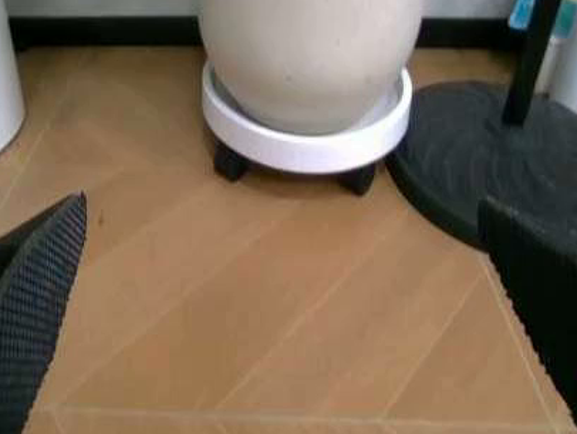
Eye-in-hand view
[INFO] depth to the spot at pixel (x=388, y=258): 29.4 in
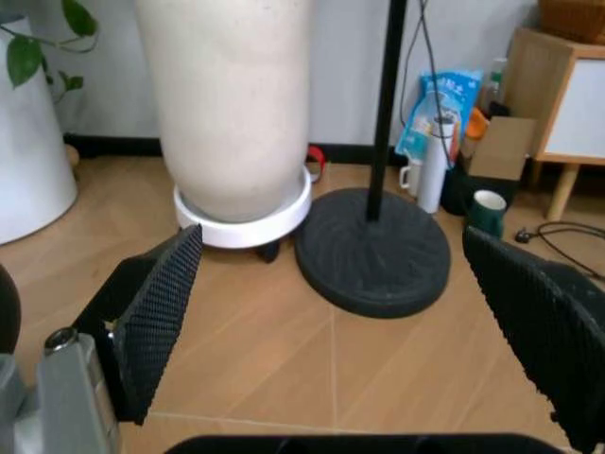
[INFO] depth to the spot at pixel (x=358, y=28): 41.0 in
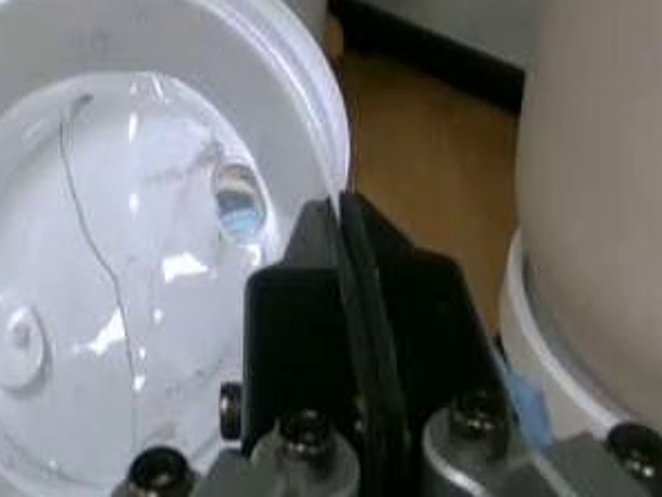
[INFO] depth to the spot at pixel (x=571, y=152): 24.2 in
